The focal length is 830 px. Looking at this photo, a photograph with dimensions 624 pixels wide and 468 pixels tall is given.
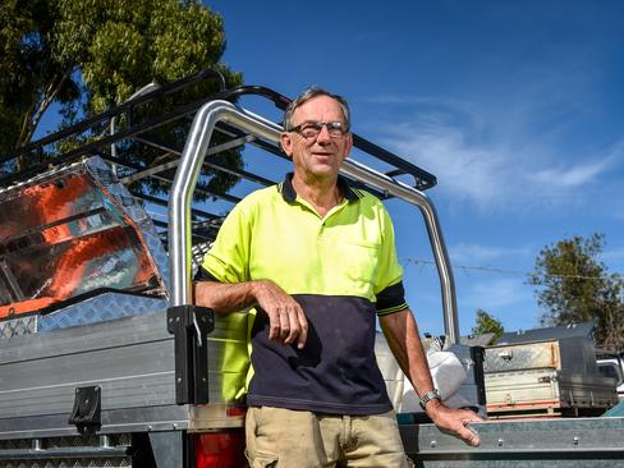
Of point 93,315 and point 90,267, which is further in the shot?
point 90,267

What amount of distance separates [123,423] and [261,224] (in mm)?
740

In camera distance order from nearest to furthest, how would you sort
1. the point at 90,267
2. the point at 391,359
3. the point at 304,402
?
the point at 304,402
the point at 391,359
the point at 90,267

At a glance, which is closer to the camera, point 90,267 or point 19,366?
point 19,366

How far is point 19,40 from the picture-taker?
15.0m

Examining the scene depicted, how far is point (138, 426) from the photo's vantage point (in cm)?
246

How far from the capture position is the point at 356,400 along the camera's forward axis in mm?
2369

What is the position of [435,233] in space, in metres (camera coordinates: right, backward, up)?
(0.60, -4.10, 0.00)

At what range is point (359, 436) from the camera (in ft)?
7.74

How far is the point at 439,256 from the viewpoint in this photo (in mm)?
4087

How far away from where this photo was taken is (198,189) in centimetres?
416

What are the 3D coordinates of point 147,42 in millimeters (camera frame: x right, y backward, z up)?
(-2844, -14322, 3310)

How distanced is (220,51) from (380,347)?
12.4 metres

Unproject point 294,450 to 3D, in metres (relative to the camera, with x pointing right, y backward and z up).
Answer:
(-0.05, -2.22, -0.58)

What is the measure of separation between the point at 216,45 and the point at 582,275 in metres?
22.0

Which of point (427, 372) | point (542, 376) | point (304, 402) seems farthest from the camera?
point (542, 376)

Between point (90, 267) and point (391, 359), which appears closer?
point (391, 359)

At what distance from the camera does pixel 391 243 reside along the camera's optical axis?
2796mm

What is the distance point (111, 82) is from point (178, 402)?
40.5 ft

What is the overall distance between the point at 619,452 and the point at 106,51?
13.1m

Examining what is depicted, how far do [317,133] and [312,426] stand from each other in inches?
35.1

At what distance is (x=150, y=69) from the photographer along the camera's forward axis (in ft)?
46.2

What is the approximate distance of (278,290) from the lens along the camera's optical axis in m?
2.35
